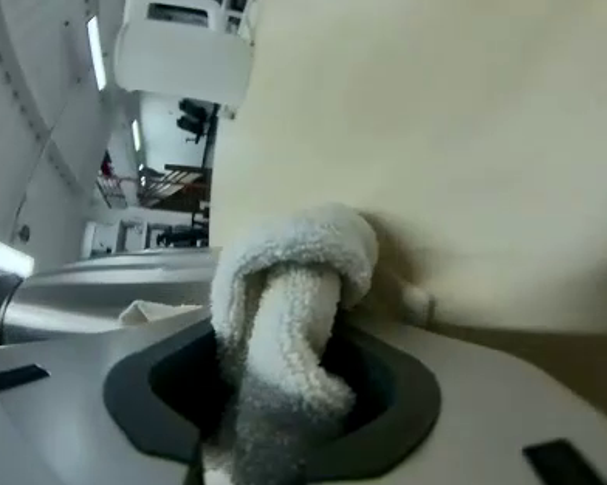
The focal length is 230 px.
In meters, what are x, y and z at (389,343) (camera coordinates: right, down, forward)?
(0.028, 0.034, 0.077)

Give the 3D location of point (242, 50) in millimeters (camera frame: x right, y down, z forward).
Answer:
(-101, -329, 309)

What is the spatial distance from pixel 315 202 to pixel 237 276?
3.80 inches

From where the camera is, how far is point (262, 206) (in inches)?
10.29

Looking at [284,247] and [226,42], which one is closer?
[284,247]

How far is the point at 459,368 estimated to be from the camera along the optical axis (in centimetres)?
6.2

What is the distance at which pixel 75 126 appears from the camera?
205.0 cm

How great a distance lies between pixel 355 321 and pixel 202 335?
2.18 inches

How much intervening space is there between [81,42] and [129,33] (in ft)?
11.986

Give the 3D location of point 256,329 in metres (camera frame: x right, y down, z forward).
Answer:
(-0.015, 0.029, 0.076)

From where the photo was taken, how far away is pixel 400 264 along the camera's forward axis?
99 mm

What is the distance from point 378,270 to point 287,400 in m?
0.064

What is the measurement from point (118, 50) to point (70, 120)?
11.230 feet

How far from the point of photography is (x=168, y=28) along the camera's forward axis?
0.246 m

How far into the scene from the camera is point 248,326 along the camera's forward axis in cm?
8.1

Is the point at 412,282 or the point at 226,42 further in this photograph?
the point at 226,42

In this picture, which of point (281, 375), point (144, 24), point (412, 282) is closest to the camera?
point (281, 375)

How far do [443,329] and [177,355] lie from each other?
89 mm

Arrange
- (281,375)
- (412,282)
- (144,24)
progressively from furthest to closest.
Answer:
(144,24) → (412,282) → (281,375)

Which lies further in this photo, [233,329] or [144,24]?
[144,24]

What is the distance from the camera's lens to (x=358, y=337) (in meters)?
0.081

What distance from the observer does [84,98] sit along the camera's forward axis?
6.803 ft

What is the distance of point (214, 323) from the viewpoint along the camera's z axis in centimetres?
7.9
